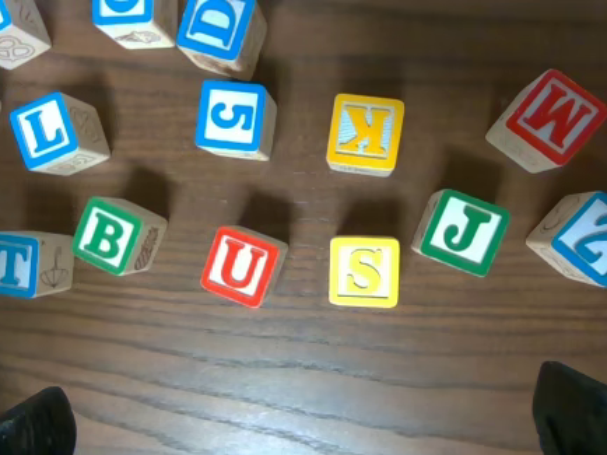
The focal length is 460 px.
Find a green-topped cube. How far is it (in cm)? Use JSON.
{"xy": [463, 226], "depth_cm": 19.1}
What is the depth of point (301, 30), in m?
0.227
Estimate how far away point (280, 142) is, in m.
0.231
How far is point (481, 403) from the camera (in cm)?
22.4
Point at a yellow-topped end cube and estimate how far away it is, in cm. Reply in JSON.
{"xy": [364, 279], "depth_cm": 19.9}
